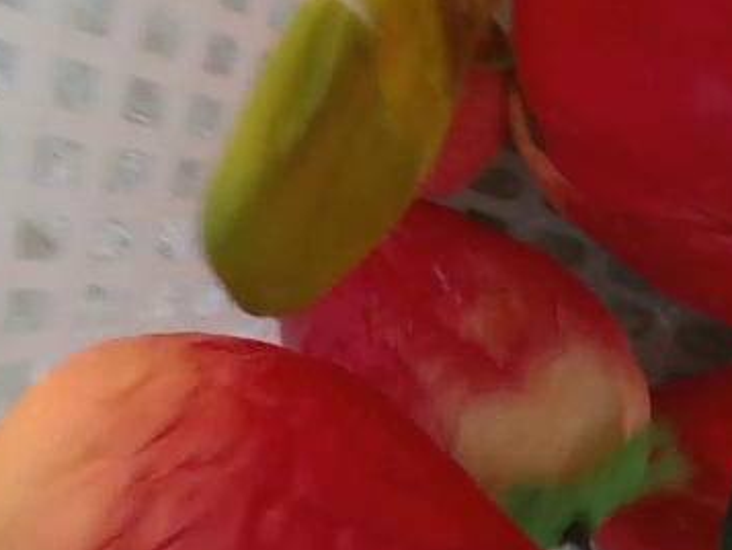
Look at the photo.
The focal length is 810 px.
[INFO] the red-orange apple located at (273, 532) z-depth: 75mm
[INFO] the surface at (42, 167) distance from lens: 103mm
[INFO] Euclidean distance the yellow-green banana located at (333, 140) to the surface at (42, 167): 44mm
[INFO] the yellow-green banana located at (333, 140) distance from lens: 82mm
[INFO] the surface at (39, 253) range from camera: 107mm
[INFO] viewer distance to the surface at (466, 5): 94mm
[INFO] depth of the surface at (103, 58): 105mm
[INFO] the surface at (712, 21) depth: 55mm
